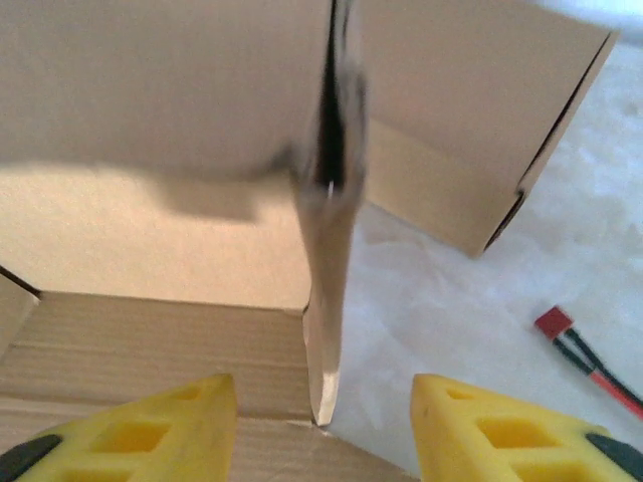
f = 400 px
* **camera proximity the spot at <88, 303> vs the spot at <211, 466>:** The spot at <211, 466>
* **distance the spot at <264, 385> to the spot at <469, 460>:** 12.7 cm
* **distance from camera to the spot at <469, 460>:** 6.1 cm
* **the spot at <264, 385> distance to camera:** 17.4 cm
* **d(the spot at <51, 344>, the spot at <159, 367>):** 5.3 cm
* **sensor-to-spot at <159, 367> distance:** 17.7 cm
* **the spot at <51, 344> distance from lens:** 18.2 cm
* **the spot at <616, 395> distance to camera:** 16.8 cm
